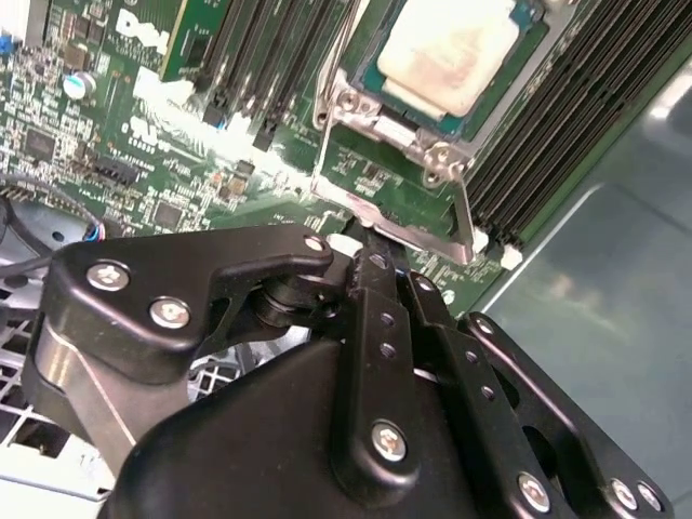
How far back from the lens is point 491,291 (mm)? 228 millimetres.
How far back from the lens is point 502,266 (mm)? 223 millimetres.
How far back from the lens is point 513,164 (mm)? 189 millimetres.
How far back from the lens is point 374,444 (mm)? 60 millimetres.
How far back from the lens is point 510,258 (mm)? 200 millimetres.
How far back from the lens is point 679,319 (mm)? 137 millimetres.
